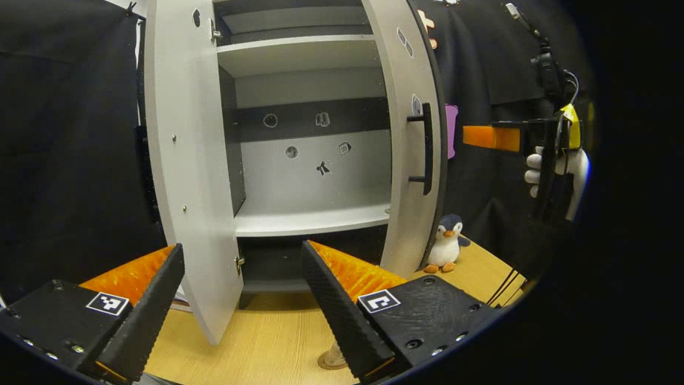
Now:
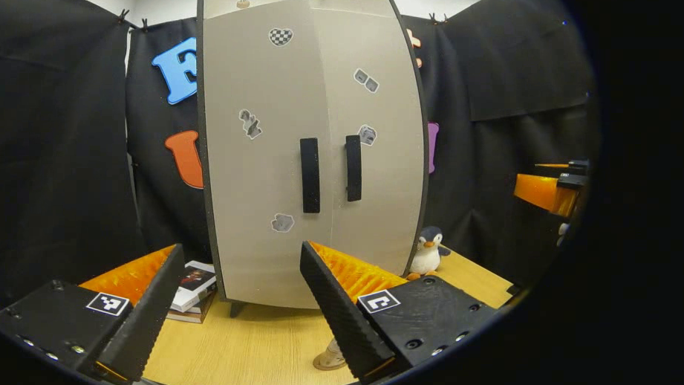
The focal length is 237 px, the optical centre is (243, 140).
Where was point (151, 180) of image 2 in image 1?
hidden
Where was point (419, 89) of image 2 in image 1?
[434, 70]
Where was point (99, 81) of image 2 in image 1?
[110, 73]
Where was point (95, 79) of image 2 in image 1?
[105, 72]
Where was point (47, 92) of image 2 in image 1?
[57, 86]
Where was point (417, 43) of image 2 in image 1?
[430, 24]
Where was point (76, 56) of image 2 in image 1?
[85, 50]
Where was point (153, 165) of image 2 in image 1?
hidden
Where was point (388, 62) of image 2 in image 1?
[400, 41]
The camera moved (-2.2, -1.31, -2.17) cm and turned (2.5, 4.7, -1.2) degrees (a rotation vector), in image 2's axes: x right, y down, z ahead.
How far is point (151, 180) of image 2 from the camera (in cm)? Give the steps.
Same point in image 1: hidden, so can't triangulate
Depth by eye ~ 107.8 cm
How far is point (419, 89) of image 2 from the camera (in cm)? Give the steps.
Same point in image 1: (434, 70)
Lens distortion: too large to triangulate
Depth by eye ~ 40.3 cm
